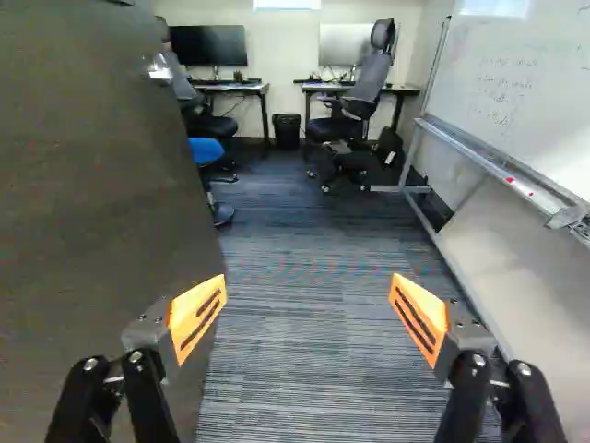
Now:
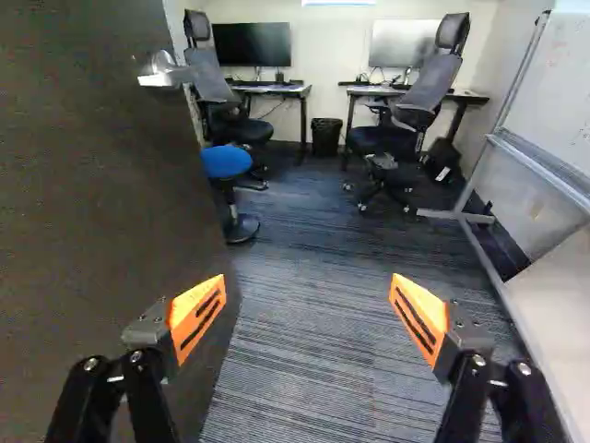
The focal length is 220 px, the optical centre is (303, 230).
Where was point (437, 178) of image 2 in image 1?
[386, 161]
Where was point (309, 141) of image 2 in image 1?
[272, 136]
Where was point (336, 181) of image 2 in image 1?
[301, 170]
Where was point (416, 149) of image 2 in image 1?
[363, 135]
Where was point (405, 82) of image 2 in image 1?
[351, 79]
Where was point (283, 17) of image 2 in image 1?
[237, 21]
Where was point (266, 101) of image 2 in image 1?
[228, 98]
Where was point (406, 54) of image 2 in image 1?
[350, 55]
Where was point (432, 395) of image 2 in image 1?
[388, 314]
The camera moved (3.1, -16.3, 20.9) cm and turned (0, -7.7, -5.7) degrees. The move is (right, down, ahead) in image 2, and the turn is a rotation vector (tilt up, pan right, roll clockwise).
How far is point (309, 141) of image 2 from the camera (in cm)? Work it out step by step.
Same point in image 1: (272, 136)
Lens distortion: small
With the camera's turn undone = (272, 136) rotated by (0, 7.7, 5.7) degrees = (311, 136)
Shift in y = 136 − 141 = -5 px, too small to triangulate
Depth ≈ 291.3 cm
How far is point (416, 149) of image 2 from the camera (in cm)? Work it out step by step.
Same point in image 1: (363, 135)
Lens distortion: small
With the camera's turn undone = (363, 135) rotated by (0, 7.7, 5.7) degrees = (406, 138)
Shift in y = 138 − 149 = -11 px
Pixels from centre = 138 − 230 = -92 px
Depth = (focal length × move down − pixels from centre × move ahead) / shift = (220 × (-16.3) − (-92) × 20.9) / (-11) = (-3586 − (-1922.8)) / (-11) = -1663.2 / (-11) = 151.2 cm
